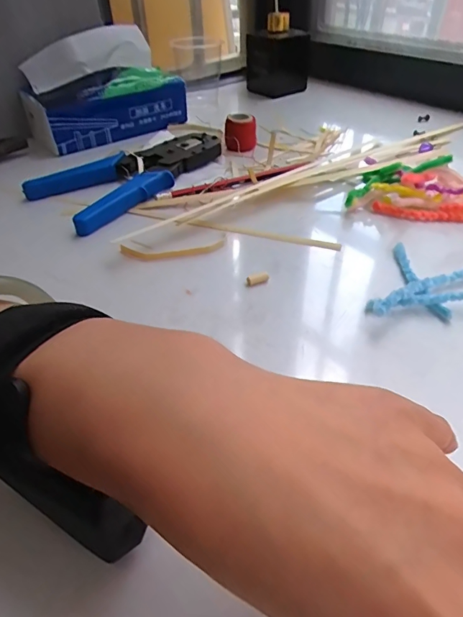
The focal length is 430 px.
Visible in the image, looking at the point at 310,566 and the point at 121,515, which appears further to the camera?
the point at 121,515

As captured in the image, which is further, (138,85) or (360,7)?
(360,7)

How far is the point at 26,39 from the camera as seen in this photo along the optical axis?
52.4 cm

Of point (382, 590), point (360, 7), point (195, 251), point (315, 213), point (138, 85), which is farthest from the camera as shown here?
point (360, 7)

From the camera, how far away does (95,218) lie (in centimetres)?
35.3

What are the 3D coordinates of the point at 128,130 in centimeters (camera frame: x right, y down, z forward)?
(-12.4, -21.4, 51.5)

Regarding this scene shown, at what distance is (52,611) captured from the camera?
0.15 metres

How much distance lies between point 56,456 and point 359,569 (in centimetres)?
7.9

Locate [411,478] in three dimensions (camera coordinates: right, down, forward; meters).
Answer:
(0.047, 0.044, 0.112)

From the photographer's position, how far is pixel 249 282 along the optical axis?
11.53 inches

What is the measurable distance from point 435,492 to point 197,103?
649 millimetres

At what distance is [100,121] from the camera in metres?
0.49

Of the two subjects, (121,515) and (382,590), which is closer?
(382,590)

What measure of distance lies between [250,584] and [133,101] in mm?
530

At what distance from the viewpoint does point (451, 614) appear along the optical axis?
0.09 meters

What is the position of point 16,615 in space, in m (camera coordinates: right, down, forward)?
(-0.078, 0.111, 0.154)

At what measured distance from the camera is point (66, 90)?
0.48 metres

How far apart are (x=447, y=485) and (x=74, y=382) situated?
10.3 cm

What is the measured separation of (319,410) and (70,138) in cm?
46.5

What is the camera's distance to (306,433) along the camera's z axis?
4.40 inches

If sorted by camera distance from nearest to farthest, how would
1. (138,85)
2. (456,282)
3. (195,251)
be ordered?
1. (456,282)
2. (195,251)
3. (138,85)

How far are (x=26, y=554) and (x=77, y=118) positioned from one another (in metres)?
0.44

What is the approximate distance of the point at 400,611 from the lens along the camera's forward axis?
0.310 ft
